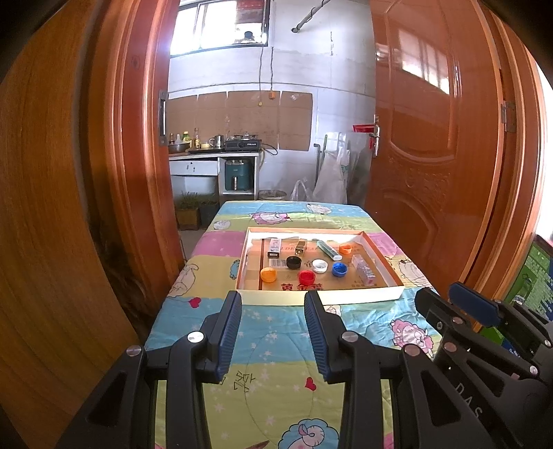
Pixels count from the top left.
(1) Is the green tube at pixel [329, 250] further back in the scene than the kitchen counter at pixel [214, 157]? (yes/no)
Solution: No.
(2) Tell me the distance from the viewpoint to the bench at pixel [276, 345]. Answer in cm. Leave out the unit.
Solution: 26.8
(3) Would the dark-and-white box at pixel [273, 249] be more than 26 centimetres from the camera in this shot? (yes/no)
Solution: Yes.
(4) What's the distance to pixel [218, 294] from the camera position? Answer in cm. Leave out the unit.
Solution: 35.1
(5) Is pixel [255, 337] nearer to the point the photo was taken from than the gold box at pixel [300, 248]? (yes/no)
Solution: Yes.
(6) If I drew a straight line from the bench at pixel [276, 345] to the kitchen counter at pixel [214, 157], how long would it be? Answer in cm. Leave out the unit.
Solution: 174.4
